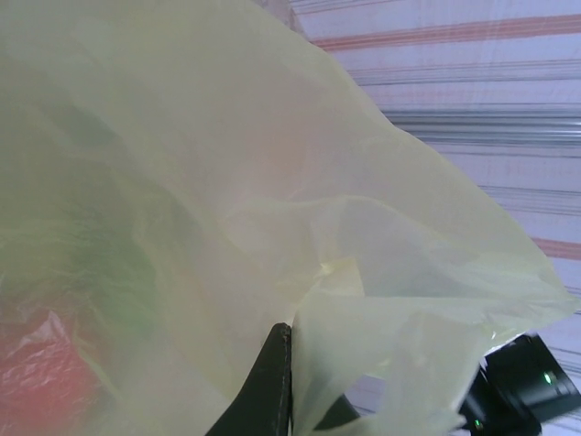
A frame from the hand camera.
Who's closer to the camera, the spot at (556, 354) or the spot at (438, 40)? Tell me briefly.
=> The nearer one is the spot at (438, 40).
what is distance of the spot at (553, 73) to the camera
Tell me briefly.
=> About 60.1cm.
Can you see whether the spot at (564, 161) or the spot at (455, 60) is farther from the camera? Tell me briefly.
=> The spot at (564, 161) is further.
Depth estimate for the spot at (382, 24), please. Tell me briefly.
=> Around 54.9cm.
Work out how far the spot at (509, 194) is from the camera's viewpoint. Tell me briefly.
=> Estimated at 75.7cm.
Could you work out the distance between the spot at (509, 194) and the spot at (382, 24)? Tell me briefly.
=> Best guess: 45.9cm.
